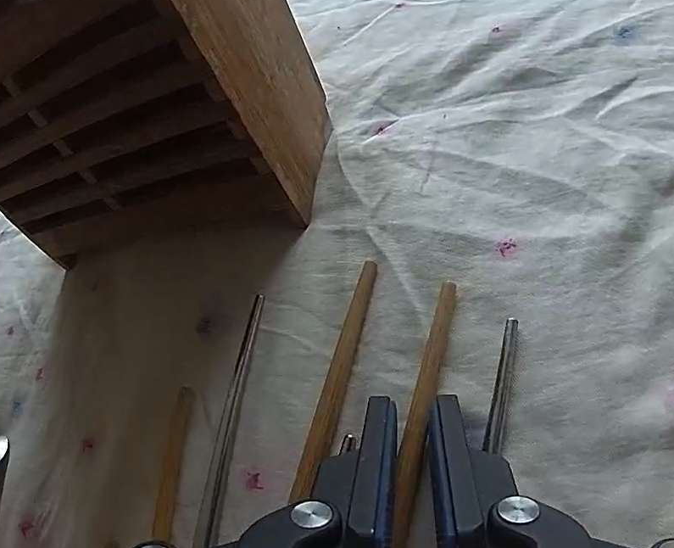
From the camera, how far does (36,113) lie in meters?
0.152

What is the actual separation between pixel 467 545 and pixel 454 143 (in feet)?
0.458

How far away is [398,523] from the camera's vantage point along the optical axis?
112 mm

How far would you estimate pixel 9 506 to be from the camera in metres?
0.163

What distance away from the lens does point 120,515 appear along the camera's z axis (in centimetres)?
14.3

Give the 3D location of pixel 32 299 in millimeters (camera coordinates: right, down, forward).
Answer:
(-154, 12, 231)

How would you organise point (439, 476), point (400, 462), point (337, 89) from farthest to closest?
point (337, 89)
point (400, 462)
point (439, 476)

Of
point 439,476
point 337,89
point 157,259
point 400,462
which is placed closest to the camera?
point 439,476

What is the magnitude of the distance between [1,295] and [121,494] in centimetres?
16.6

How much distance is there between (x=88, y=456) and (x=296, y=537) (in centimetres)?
12.1

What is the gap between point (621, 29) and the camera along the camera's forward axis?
0.602 feet

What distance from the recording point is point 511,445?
113 millimetres

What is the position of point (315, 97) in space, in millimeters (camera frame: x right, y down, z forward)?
(-10, -69, 199)

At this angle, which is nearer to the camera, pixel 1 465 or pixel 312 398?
pixel 312 398

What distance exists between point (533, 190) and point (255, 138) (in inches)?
3.44

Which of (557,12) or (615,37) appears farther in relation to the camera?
(557,12)

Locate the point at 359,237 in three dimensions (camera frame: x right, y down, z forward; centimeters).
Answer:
(0.7, -1.2, 17.0)

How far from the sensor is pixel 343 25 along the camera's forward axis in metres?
0.263

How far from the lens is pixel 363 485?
0.090m

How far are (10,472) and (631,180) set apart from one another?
0.829ft

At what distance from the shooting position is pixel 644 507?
92 millimetres

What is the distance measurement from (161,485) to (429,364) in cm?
8.9

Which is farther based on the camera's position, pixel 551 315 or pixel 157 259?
pixel 157 259
